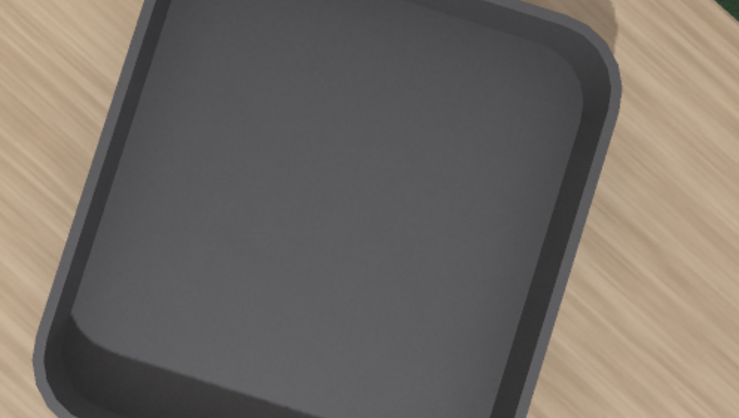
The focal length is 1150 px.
[INFO] the spot at pixel 513,269 camera depth: 44 cm
[INFO] the spot at pixel 391,386 camera depth: 43 cm
[INFO] the tray near 327,226 camera depth: 43 cm
[INFO] the spot at pixel 249,84 camera depth: 43 cm
[INFO] the spot at pixel 198,229 camera depth: 43 cm
